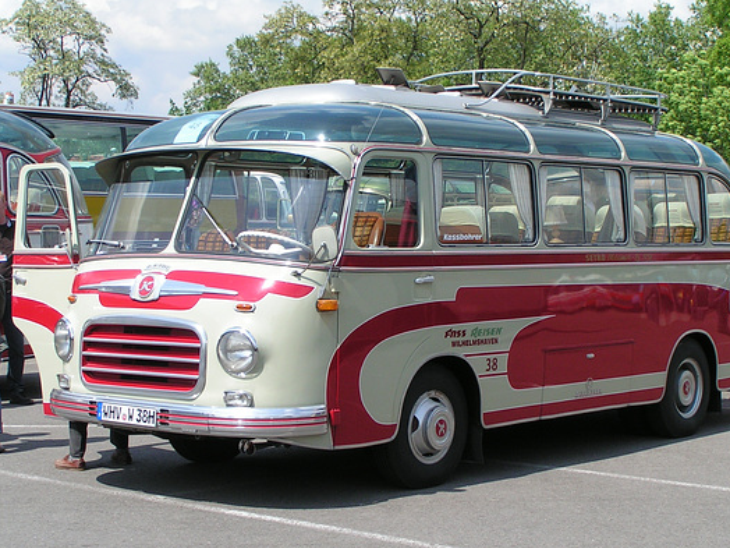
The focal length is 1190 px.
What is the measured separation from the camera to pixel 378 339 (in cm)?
825

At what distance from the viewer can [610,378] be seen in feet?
34.4

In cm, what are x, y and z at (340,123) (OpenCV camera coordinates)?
(-17, -106, 837)

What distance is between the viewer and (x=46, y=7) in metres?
63.0

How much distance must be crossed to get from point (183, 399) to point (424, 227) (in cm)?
220

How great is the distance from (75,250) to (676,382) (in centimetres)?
576

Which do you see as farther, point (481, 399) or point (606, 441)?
point (606, 441)

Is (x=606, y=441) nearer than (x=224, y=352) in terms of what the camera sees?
No

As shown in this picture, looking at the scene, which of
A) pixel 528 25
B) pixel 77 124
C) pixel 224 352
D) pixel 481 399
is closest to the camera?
pixel 224 352

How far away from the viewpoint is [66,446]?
10.4 meters

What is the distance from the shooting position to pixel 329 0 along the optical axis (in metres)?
62.7

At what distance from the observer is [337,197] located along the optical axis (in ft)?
26.7

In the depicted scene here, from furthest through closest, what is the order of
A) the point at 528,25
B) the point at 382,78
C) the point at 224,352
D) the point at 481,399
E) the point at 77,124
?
the point at 528,25 → the point at 77,124 → the point at 382,78 → the point at 481,399 → the point at 224,352

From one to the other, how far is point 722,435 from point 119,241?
6.29m

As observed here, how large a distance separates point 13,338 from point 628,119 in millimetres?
7027

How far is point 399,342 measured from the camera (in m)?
8.41

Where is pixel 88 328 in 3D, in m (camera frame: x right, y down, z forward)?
(-1.95, 0.38, 8.42)

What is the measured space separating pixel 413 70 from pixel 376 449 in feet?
171

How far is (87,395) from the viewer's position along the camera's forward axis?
27.5 feet

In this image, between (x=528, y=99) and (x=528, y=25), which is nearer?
(x=528, y=99)

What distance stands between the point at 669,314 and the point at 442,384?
3.29 metres

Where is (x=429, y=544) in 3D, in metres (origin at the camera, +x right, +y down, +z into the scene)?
(0.38, 1.58, 6.94)

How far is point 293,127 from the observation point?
8.40 meters
